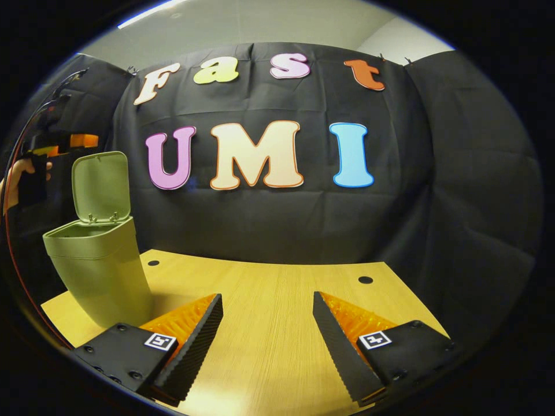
Between the spot at pixel x=178, y=298 and the spot at pixel x=255, y=97, the lens is nearest to the spot at pixel x=178, y=298.
Between the spot at pixel x=132, y=251 and the spot at pixel x=398, y=129, the lens is nearest to the spot at pixel x=132, y=251.
Between the spot at pixel x=375, y=300 and the spot at pixel x=273, y=259, the lens is nearest to the spot at pixel x=375, y=300.
From the look of it, the spot at pixel x=274, y=174 is sixty-seven centimetres from the camera.
Measured point to point, the spot at pixel x=255, y=97 and the spot at pixel x=132, y=251 are seventy-six centimetres apart.
